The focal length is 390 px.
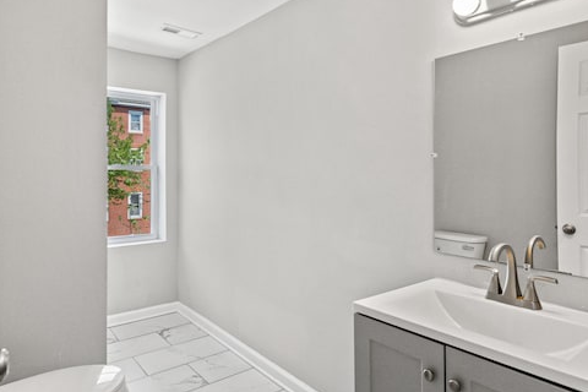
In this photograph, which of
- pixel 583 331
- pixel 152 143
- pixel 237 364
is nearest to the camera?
pixel 583 331

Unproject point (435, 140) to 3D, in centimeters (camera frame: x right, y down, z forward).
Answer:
(60, -24, 175)

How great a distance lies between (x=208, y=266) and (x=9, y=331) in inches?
69.5

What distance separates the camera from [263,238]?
275cm

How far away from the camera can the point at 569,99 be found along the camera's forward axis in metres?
1.40

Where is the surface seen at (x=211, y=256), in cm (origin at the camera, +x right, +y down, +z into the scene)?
(-72, 52, 333)

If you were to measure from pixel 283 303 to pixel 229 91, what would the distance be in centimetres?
164

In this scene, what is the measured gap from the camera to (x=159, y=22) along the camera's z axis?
2.79m

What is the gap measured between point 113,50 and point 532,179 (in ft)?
10.7

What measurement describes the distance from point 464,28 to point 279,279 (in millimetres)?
1751

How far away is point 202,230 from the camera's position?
3454 mm

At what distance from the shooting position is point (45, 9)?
1.75 m

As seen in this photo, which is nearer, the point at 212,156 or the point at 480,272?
the point at 480,272

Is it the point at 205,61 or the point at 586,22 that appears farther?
the point at 205,61

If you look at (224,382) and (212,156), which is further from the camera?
(212,156)

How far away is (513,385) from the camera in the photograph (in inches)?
42.7

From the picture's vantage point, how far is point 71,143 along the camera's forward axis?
185 cm

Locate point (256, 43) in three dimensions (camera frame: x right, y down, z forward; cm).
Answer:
(-27, -108, 273)

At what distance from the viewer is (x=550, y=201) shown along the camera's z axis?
1457mm

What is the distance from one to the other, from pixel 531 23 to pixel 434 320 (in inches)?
43.8

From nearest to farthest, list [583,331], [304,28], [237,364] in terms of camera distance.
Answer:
[583,331]
[304,28]
[237,364]

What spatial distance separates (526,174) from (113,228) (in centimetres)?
331

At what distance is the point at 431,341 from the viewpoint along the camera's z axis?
126 centimetres
